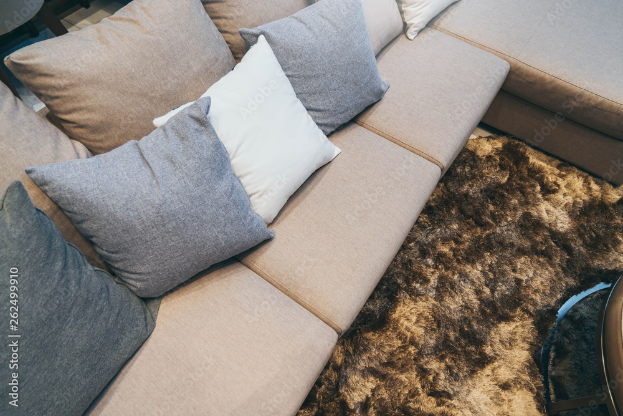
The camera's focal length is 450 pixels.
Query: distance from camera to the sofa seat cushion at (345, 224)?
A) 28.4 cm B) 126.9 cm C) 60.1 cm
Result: B
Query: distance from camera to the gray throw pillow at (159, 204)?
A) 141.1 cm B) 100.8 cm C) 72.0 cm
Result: B
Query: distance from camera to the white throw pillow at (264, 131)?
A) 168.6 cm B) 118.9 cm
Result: B
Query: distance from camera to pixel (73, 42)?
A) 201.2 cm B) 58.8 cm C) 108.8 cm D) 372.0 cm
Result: C
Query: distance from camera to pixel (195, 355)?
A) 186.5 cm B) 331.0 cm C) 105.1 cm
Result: C
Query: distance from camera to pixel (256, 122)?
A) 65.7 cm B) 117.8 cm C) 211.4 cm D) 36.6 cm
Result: B
